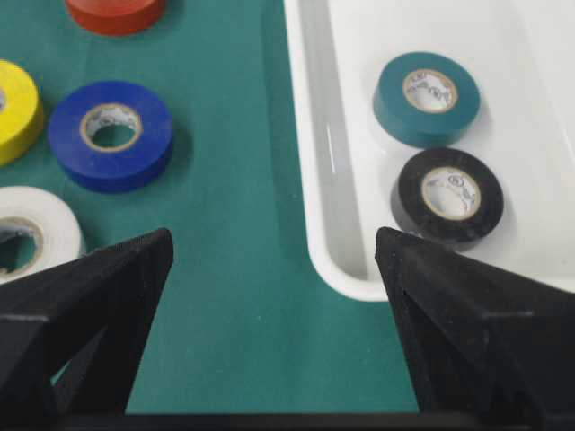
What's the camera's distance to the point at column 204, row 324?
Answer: 32.7 cm
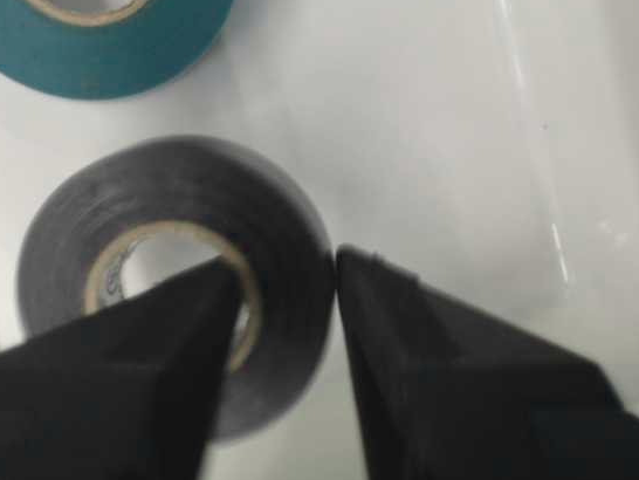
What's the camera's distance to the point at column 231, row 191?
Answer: 16.8 cm
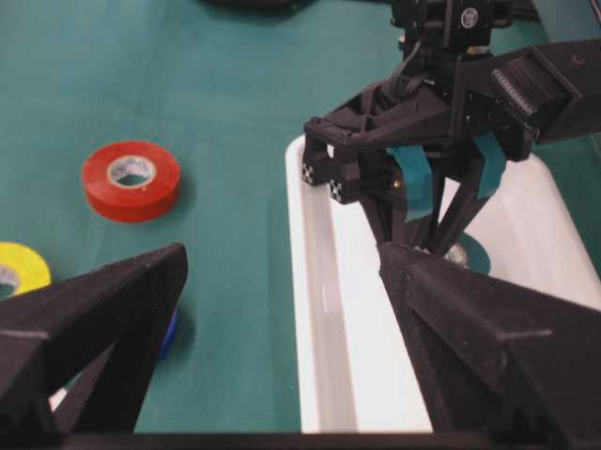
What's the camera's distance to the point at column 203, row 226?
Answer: 46.4 cm
